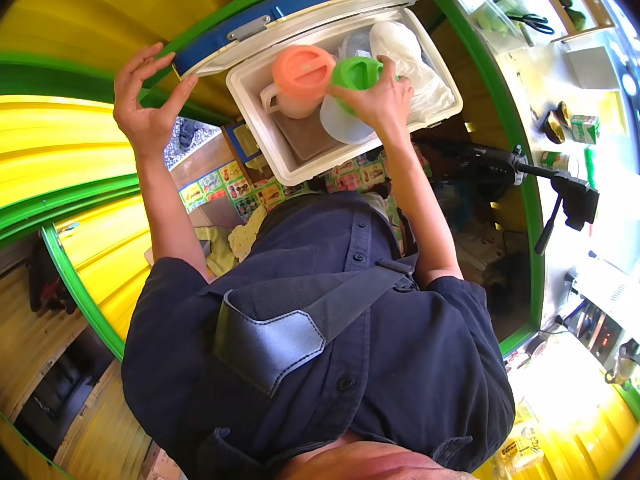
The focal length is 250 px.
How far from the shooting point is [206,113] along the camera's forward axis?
796mm

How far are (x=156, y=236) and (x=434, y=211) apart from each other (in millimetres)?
426

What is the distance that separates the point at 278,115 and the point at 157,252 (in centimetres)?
52.1

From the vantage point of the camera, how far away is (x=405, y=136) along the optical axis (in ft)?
1.076

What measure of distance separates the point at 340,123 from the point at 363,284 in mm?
349

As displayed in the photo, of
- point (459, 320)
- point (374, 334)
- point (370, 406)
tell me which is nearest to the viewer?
point (370, 406)

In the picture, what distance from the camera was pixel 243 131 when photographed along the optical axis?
56.0 centimetres

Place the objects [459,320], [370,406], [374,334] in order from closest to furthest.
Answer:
1. [370,406]
2. [374,334]
3. [459,320]

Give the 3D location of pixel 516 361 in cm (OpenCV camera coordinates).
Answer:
(77.5, 48.5, 65.1)

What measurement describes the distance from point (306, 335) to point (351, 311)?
50 millimetres

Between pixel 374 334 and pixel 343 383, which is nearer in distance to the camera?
pixel 343 383

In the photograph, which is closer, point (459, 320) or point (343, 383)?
point (343, 383)

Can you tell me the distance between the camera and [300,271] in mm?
247

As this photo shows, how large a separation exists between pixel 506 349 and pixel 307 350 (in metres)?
0.920

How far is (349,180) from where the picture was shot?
1.306m

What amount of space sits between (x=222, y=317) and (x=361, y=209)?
282mm

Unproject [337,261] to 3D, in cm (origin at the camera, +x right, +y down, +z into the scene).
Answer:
(2.0, 2.4, 28.1)

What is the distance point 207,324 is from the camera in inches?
7.52

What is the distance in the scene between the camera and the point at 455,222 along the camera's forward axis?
4.294 ft

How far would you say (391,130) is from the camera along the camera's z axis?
0.318 meters

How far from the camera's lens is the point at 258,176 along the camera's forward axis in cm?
85.5

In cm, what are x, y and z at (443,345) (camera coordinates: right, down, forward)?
(11.2, 9.6, 18.8)
